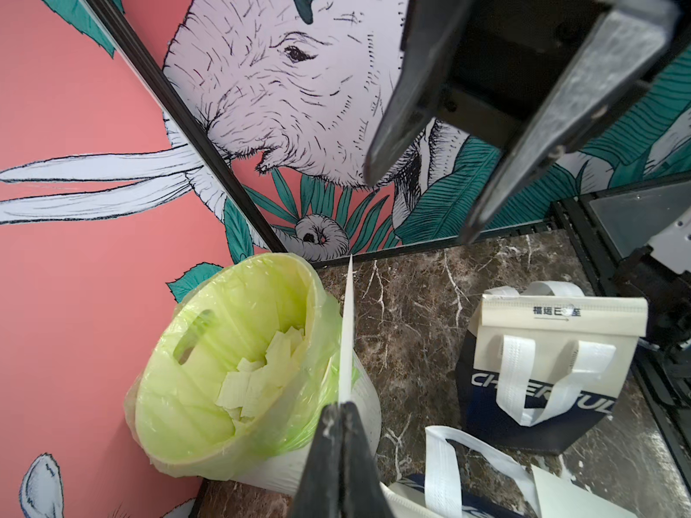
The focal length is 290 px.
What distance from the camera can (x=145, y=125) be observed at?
1.968ft

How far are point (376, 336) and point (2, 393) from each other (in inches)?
22.94

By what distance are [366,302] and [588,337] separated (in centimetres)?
47.3

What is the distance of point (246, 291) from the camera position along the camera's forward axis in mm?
483

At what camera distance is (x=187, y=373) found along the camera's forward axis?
437 mm

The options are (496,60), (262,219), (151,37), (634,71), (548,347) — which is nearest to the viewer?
(634,71)

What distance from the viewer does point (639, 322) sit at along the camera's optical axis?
247 millimetres

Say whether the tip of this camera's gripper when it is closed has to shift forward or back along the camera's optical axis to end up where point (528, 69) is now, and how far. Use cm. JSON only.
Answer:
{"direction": "forward", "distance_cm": 3.1}

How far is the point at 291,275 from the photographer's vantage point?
1.466ft

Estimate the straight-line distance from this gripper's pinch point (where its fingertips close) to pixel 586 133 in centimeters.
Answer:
15.1

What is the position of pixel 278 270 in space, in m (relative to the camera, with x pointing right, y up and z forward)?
(-0.107, -0.016, 0.452)

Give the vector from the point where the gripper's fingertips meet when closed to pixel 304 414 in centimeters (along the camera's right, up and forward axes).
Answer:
(-3.8, -9.7, 19.6)

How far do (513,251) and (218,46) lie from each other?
2.357 ft

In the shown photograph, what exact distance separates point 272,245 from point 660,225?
2.850ft

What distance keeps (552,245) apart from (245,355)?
0.63 m

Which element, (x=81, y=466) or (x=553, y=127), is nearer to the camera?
(x=553, y=127)

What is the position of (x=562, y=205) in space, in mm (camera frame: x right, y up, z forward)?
(475, 110, 655)

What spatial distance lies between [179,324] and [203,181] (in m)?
0.41

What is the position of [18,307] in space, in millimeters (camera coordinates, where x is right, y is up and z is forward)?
(-468, -65, 398)

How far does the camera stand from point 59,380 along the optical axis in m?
0.42

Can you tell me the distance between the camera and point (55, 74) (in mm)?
471

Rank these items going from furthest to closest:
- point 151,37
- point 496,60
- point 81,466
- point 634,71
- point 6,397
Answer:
point 151,37 > point 81,466 > point 6,397 > point 496,60 > point 634,71

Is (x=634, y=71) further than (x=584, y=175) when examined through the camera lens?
No

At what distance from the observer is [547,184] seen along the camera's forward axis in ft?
2.11

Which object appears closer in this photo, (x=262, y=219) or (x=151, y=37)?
(x=151, y=37)

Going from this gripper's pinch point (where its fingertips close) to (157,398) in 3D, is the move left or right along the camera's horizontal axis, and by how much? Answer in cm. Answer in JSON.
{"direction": "left", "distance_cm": 24.3}

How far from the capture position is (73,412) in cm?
43.4
